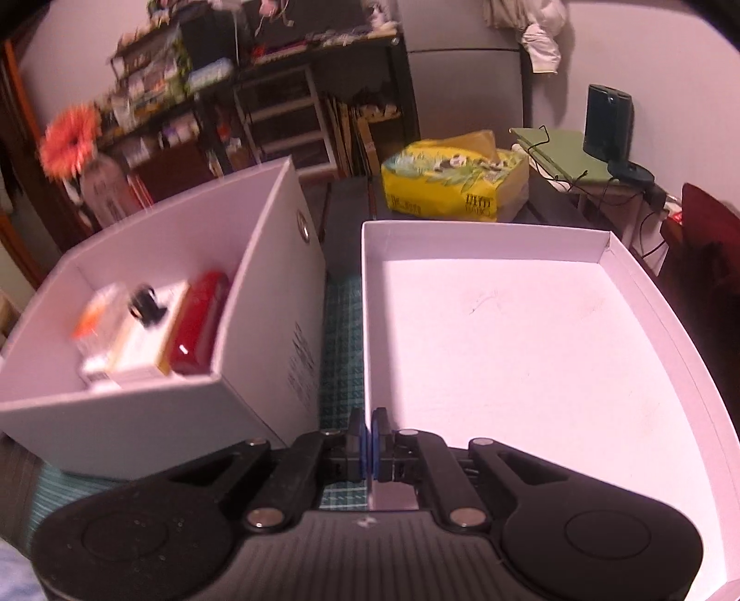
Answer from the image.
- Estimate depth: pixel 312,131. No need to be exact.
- about 1.61 metres
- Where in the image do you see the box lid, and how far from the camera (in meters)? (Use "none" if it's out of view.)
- 532,347, 0.20 metres
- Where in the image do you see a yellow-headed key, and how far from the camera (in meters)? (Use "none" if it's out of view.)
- none
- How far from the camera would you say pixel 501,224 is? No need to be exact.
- about 0.24 metres
